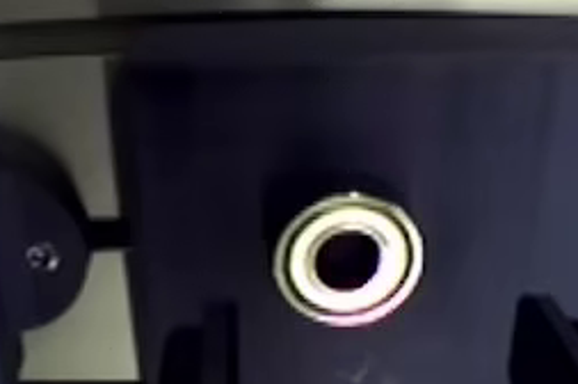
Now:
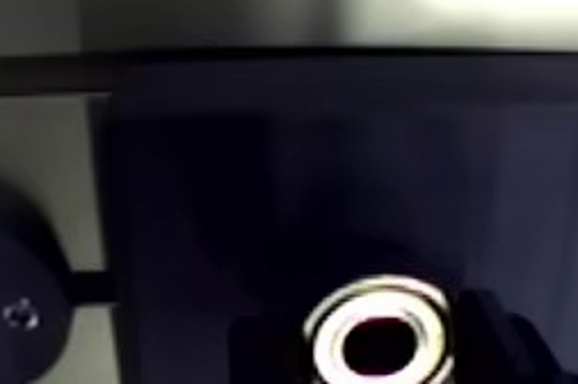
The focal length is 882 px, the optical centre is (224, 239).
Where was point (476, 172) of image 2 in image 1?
[452, 124]
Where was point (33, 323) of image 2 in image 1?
[53, 264]
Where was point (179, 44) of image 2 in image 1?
[184, 9]
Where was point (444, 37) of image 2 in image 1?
[420, 2]
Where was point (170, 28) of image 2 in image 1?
out of view
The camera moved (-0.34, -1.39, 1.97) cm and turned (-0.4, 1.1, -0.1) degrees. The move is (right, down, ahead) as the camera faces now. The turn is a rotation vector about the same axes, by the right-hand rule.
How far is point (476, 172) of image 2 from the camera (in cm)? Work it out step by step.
In image 1: (452, 124)
Lens distortion: too large to triangulate
Estimated depth ≈ 17.5 cm
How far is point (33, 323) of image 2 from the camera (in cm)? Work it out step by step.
In image 1: (53, 264)
Lens distortion: small
With the camera's turn undone = (53, 264) rotated by (0.4, -1.1, 0.1) degrees = (35, 258)
Shift in y = 258 - 323 = -65 px
Pixels from centre = 258 - 239 = 19 px
Depth = (focal length * move down - pixels from centre * move ahead) / shift = (882 * (-1.39) - 19 * 1.97) / (-65) = (-1225.98 - 37.43) / (-65) = -1263.41 / (-65) = 19.4 cm
